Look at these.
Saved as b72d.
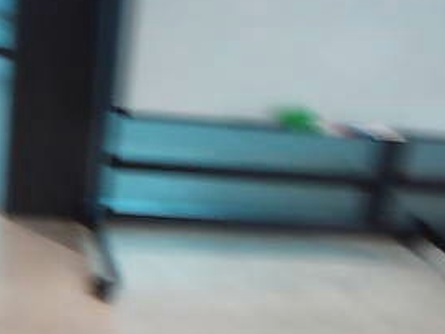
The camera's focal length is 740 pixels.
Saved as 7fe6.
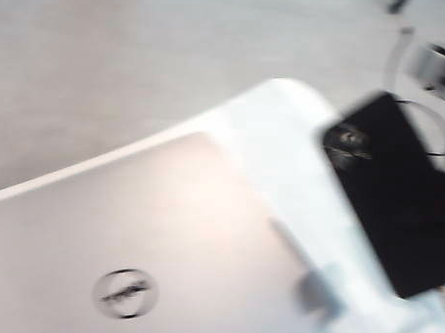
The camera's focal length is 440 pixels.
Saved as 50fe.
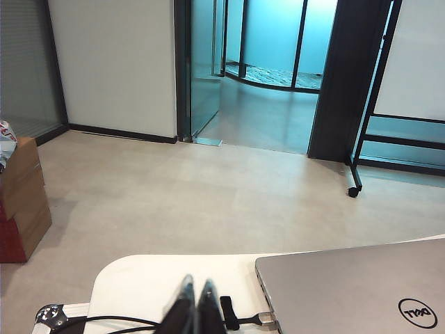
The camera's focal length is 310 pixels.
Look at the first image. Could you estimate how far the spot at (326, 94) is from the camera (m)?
Around 2.34 meters.
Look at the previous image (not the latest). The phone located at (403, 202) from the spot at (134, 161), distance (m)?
Around 0.24 meters.
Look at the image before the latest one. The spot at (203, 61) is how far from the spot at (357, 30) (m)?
Around 0.87 meters.
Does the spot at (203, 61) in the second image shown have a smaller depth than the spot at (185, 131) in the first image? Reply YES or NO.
YES.
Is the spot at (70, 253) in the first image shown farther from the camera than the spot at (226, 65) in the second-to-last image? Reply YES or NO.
YES.
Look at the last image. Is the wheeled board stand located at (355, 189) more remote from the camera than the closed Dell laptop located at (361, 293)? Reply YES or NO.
YES.
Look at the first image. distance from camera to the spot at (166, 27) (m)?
Around 2.09 meters.
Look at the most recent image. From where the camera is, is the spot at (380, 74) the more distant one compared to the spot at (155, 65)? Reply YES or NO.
NO.
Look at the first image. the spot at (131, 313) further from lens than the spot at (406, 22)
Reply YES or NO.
NO.
